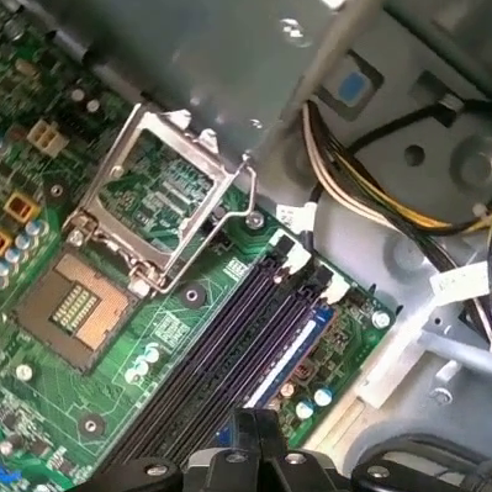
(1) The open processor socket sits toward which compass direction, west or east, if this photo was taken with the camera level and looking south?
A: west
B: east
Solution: B
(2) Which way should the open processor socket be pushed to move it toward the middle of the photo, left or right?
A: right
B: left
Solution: A
